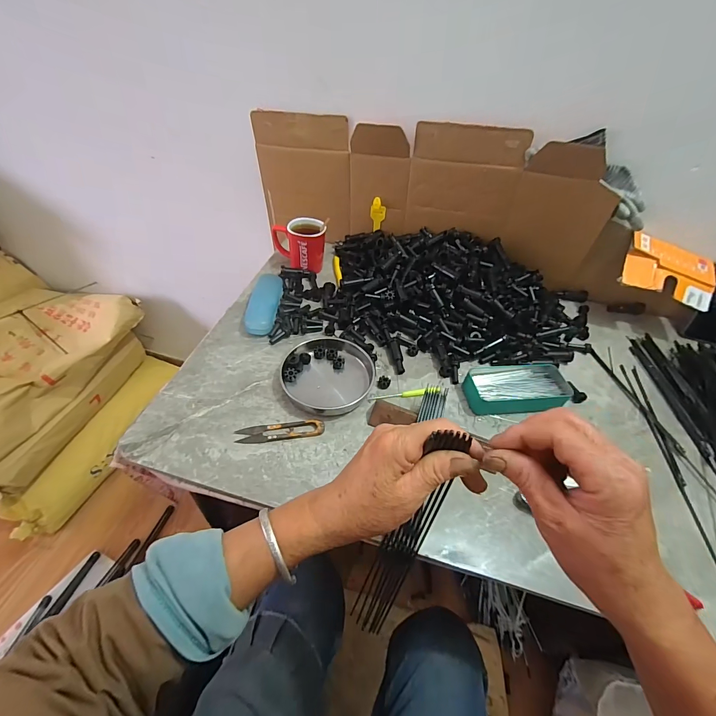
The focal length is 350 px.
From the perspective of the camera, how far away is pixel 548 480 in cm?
22.6

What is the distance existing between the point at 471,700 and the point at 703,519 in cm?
39.6

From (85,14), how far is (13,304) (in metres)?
0.94

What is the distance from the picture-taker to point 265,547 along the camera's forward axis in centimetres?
25.4

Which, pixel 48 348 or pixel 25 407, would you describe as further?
pixel 48 348

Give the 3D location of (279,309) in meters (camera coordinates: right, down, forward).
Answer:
(-0.145, -0.089, 0.646)

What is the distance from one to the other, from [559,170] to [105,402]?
1390 millimetres

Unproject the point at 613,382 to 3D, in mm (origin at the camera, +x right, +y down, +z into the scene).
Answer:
(443, 43, 625)

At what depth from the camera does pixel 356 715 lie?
840 millimetres

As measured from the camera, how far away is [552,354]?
2.096 feet

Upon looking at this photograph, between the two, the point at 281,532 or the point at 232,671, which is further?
the point at 232,671

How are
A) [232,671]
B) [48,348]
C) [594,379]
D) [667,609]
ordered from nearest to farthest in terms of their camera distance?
[667,609] → [232,671] → [594,379] → [48,348]

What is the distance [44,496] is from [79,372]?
1.249ft

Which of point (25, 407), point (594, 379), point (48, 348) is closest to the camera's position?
point (594, 379)

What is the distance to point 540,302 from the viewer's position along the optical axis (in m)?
0.71

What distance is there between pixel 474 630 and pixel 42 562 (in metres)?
1.31

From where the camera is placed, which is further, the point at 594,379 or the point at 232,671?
the point at 594,379

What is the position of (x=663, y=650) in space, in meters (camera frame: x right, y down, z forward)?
(0.168, 0.160, 0.197)

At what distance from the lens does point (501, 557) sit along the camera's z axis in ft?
1.33

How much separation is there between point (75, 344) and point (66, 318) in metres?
0.12

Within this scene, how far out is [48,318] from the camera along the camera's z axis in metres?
1.11

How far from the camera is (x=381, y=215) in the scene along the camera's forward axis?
2.551ft

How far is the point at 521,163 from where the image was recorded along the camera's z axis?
63.4 cm
